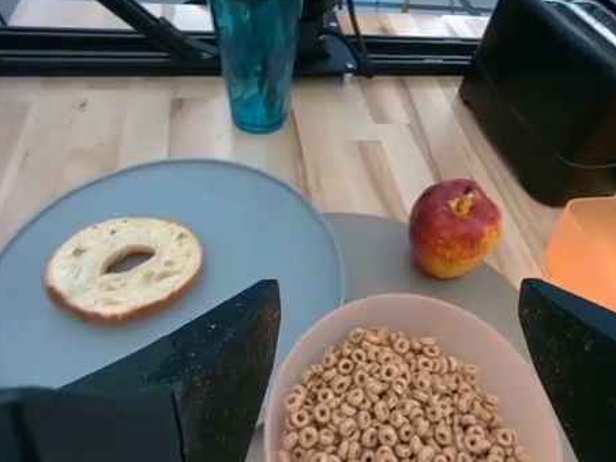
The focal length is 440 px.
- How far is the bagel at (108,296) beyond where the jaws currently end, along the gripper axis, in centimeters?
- 18.3 centimeters.
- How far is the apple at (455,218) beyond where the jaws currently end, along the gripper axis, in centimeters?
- 23.0 centimeters.
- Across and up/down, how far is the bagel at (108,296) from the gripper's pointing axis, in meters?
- Left by 0.196 meters, down by 0.108 meters.
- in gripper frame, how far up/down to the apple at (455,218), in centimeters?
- Down by 6.5 centimeters.
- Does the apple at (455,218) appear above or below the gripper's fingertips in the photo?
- Above.
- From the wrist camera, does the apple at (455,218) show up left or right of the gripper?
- Right.
